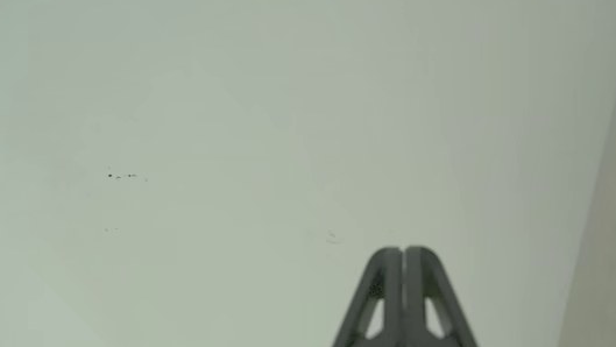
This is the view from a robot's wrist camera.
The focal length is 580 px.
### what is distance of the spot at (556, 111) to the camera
~54.1cm

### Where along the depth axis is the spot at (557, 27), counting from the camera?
~51.1cm

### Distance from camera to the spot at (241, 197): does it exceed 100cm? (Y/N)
N

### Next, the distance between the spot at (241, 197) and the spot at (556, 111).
~33.8cm

